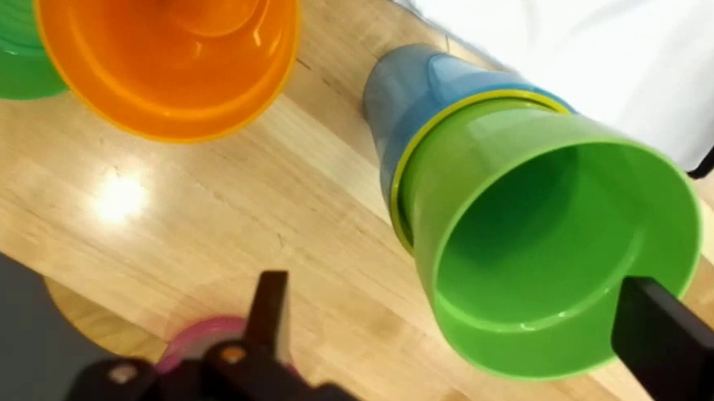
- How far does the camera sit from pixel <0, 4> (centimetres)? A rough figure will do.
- Somewhere near 33 cm.
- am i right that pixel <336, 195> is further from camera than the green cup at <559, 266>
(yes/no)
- yes
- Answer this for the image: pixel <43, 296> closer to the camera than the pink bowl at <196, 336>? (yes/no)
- no
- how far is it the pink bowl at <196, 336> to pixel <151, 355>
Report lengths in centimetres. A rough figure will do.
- I get 47 cm.
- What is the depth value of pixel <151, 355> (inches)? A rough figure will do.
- It's 33 in away.
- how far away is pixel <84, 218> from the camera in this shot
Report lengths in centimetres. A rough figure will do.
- Roughly 39 cm.
